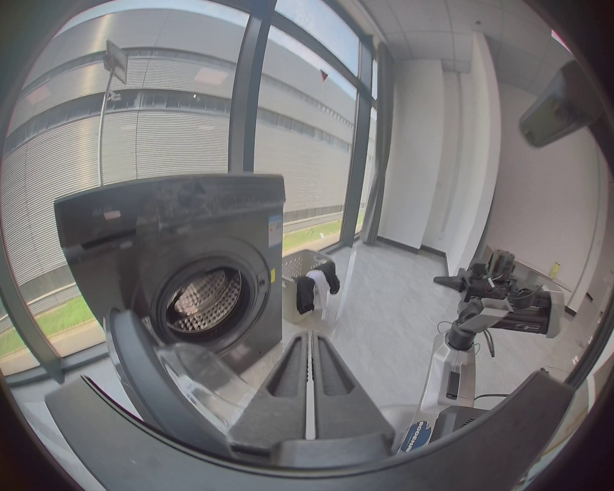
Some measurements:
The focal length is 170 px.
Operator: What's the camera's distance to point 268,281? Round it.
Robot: 24 inches
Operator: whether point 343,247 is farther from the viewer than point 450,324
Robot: Yes
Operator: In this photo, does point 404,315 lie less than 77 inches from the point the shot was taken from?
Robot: Yes
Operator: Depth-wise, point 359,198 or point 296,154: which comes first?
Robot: Point 296,154
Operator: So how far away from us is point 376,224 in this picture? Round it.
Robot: 90 inches
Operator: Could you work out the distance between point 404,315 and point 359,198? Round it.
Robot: 55 inches
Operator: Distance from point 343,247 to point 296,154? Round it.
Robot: 54 inches
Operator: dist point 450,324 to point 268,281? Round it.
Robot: 55 inches
